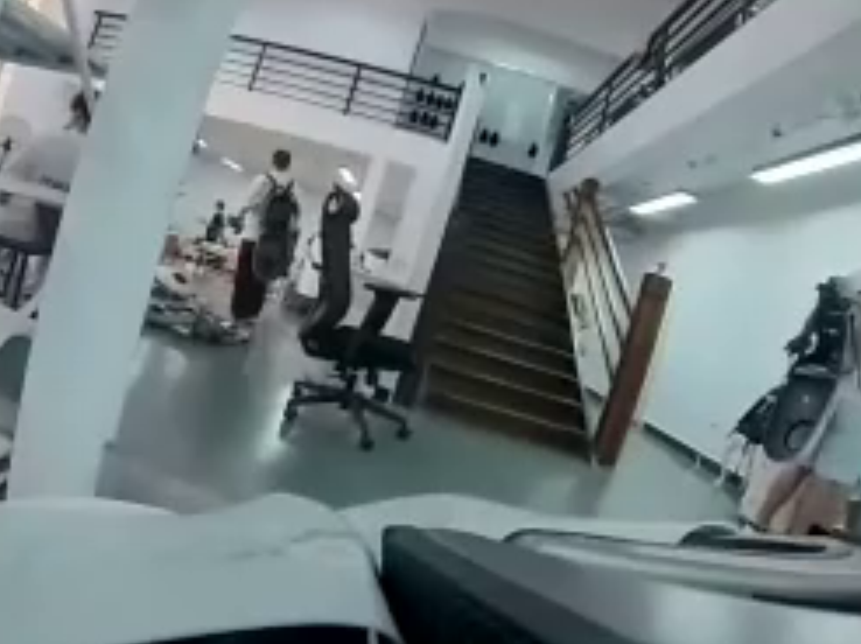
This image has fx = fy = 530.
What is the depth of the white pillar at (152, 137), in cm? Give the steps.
Actual size ~ 27.2 cm
Edges: (96, 119), (189, 149)
Apparent size = sqrt((189 - 96)**2 + (149 - 119)**2) = 98 px
Depth = focal length * actual size / apparent size = 530 * 27.2 / 98 = 147.1 cm
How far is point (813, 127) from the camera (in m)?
2.781
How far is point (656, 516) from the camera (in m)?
2.277
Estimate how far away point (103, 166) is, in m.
1.329
